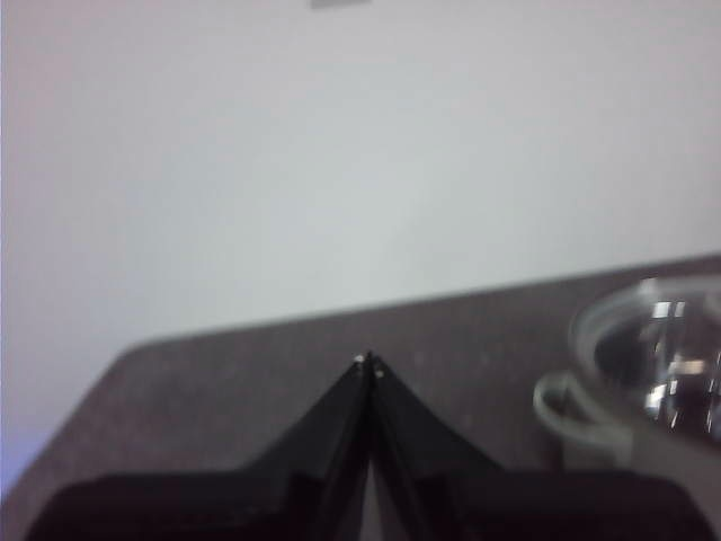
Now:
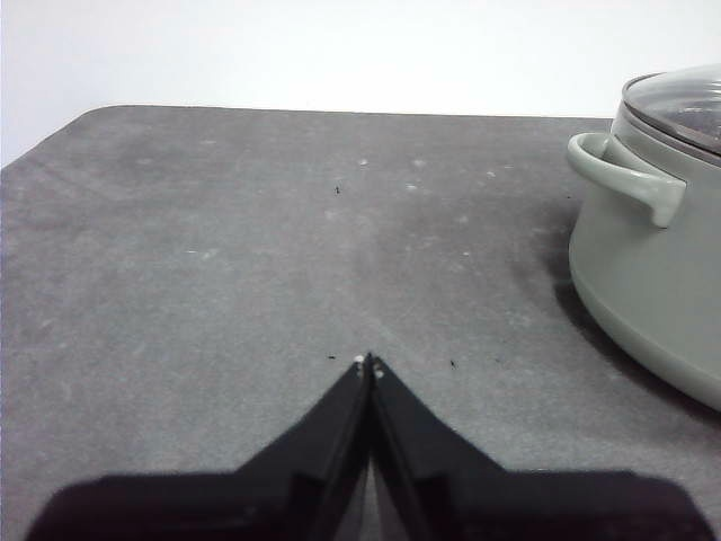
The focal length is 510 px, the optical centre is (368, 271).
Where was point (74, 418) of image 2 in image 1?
out of view
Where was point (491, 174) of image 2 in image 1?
[485, 360]
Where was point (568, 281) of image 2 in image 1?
hidden
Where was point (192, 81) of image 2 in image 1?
[208, 310]
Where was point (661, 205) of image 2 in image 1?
[618, 451]
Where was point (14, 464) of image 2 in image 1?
out of view
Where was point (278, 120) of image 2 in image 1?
[288, 331]
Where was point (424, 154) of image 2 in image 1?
[421, 348]
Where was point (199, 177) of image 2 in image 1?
[226, 414]
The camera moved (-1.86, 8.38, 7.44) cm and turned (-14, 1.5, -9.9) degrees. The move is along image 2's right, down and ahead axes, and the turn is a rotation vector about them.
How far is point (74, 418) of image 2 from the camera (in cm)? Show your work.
In image 1: out of view, so can't triangulate
Depth by eye ~ 26.6 cm
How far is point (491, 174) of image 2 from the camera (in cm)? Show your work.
In image 1: (485, 360)
Lens distortion: small
Without the rotation = (485, 360) rotated by (14, -1.5, 9.9) degrees = (463, 252)
Disparity in y = 252 - 174 = 78 px
Pixels from centre = 252 - 271 = -19 px
Depth = (focal length * move down - pixels from centre * move ahead) / disparity = (510 * 8.38 - (-19) * 7.44) / 78 = (4273.8 - (-141.36)) / 78 = 4415.16 / 78 = 56.6 cm
